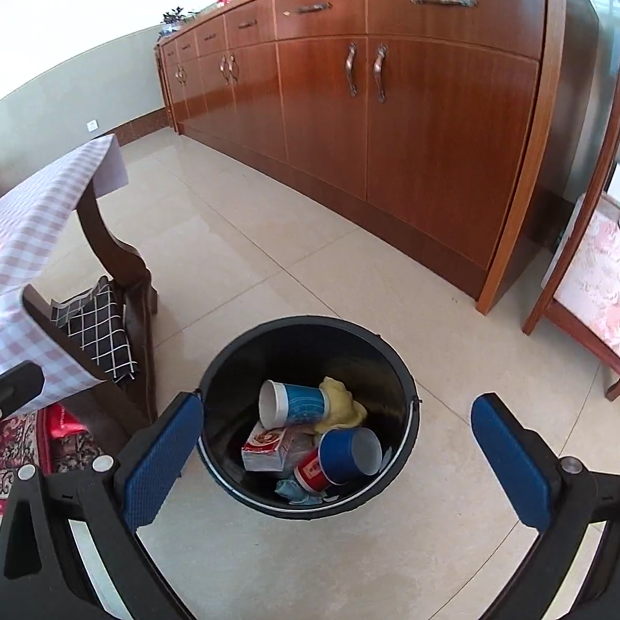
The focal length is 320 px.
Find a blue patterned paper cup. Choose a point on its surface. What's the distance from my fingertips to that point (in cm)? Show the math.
Where the fingertips would meet: at (339, 390), depth ≈ 12.9 cm
Blue patterned paper cup: at (282, 404), depth ≈ 39.6 cm
Ahead = object depth − fingertip depth = 39.6 − 12.9 = 26.7 cm
Right of the fingertips ≈ -7.1 cm
Down from the fingertips ≈ 9.6 cm
Total distance = √(ahead² + right² + down²) = √(26.7² + (-7.1)² + 9.6²) = 29.2 cm
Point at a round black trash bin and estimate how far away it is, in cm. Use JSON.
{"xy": [300, 351], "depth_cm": 43.7}
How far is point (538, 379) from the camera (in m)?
0.582
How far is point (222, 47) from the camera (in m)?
0.931
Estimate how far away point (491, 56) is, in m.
0.372
